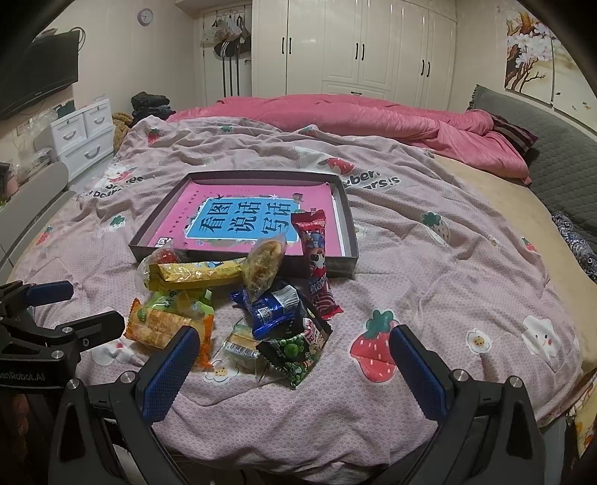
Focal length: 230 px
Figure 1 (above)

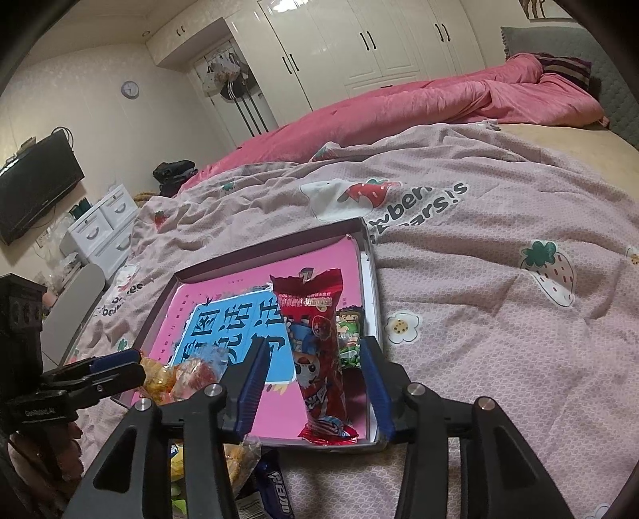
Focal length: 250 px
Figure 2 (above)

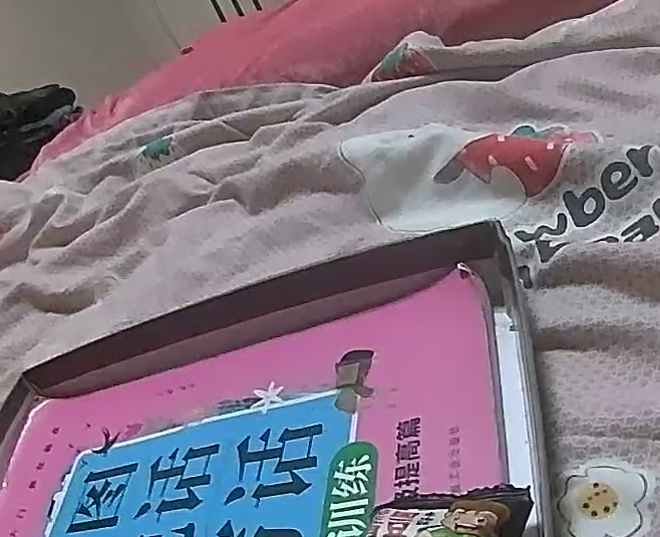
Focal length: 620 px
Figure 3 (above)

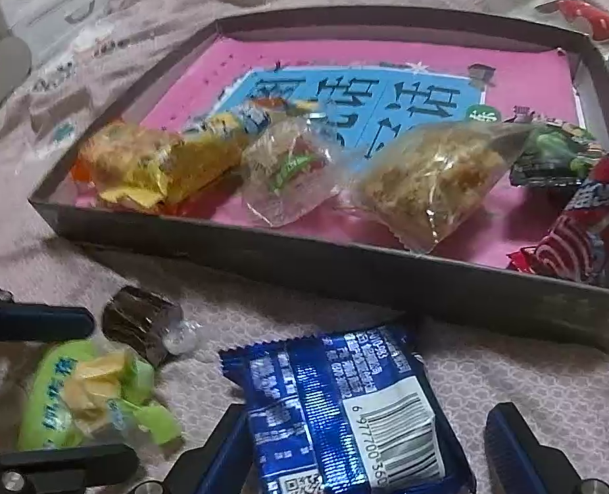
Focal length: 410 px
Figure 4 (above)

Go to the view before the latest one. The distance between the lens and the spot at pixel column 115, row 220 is 51.1 cm.
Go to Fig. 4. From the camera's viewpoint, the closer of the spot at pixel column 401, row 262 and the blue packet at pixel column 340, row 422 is the blue packet at pixel column 340, row 422.
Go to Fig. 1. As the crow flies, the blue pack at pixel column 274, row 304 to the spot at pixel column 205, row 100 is 363.5 cm.
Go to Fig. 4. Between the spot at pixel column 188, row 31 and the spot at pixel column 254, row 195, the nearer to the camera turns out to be the spot at pixel column 254, row 195.
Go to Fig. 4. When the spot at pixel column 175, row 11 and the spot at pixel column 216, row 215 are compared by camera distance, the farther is the spot at pixel column 175, row 11.
